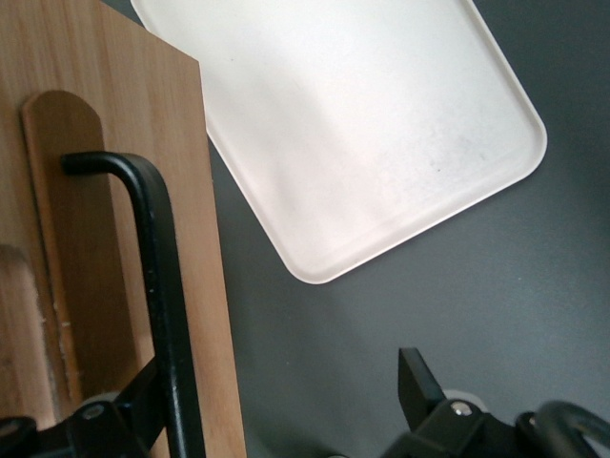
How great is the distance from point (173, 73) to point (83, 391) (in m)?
0.150

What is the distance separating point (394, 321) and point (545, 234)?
166mm

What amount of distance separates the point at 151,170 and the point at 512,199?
0.324 metres

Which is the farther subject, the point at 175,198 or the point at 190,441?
the point at 175,198

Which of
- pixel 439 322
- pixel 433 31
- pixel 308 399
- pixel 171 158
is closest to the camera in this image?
pixel 171 158

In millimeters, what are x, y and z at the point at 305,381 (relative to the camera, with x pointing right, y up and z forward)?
(-5, -175, 422)

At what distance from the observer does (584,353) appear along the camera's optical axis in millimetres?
346

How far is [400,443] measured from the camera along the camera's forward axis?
0.253 feet

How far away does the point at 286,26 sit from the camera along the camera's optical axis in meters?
0.360

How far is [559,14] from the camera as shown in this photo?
305 millimetres

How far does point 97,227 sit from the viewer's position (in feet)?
0.444

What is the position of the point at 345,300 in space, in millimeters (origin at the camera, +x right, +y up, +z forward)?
(39, -76, 394)

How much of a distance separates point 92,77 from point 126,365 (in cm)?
11.3

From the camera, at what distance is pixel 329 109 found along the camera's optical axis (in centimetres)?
36.3

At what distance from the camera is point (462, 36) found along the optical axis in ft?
1.065

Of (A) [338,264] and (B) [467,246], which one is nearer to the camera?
(B) [467,246]

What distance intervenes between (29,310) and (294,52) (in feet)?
1.075

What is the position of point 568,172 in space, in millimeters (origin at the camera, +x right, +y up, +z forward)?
(230, 51, 323)

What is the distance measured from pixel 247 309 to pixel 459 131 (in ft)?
0.960

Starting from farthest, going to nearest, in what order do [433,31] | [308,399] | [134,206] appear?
[308,399] > [433,31] > [134,206]

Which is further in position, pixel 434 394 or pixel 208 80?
pixel 208 80

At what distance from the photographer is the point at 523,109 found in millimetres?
321

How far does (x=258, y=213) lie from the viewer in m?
0.398
